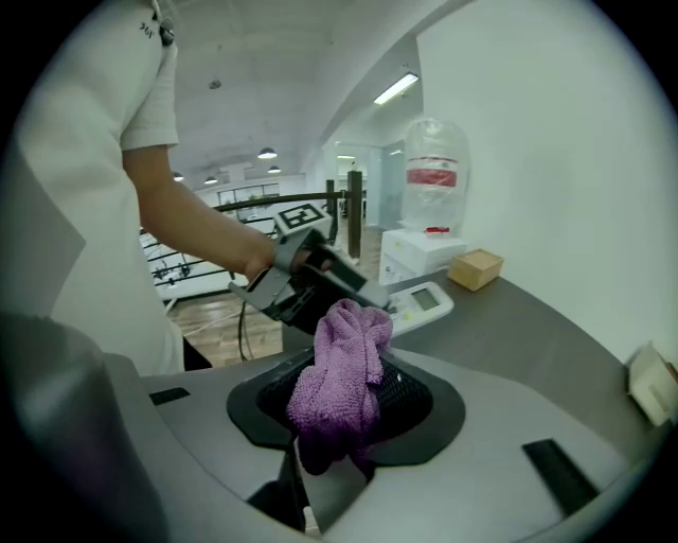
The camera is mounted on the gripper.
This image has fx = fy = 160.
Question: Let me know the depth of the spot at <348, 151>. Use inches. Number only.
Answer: 151.5

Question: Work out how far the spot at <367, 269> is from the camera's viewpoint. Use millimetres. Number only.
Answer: 2357

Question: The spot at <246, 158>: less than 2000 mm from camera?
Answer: no

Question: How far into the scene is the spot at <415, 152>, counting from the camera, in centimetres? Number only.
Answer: 49.9

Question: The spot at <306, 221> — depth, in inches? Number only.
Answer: 7.7

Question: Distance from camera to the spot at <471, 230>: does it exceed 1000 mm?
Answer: no

